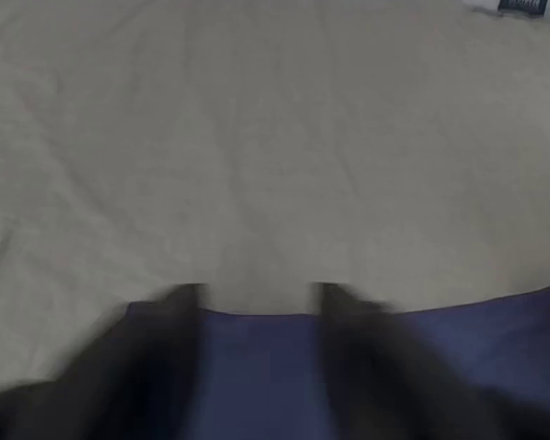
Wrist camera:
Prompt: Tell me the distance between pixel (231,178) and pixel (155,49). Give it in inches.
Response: 12.2

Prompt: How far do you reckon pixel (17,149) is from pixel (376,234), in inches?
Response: 15.1

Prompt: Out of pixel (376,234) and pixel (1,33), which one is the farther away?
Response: pixel (1,33)

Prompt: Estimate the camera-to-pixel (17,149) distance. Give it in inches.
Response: 14.9

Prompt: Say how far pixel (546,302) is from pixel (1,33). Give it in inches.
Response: 35.3

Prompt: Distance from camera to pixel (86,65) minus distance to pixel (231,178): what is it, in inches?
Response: 4.8

